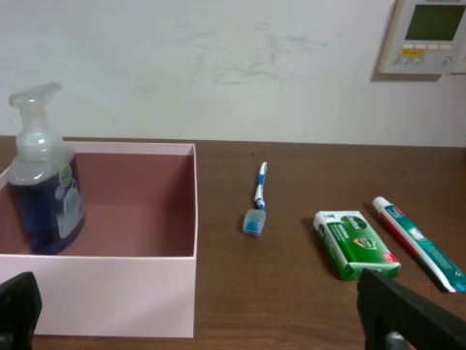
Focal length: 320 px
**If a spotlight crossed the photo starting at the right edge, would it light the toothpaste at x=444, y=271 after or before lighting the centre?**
Before

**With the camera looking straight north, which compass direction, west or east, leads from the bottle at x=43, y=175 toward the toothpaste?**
East

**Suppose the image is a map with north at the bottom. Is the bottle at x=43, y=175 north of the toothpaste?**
No

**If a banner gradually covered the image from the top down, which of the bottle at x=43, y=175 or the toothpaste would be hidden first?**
The bottle

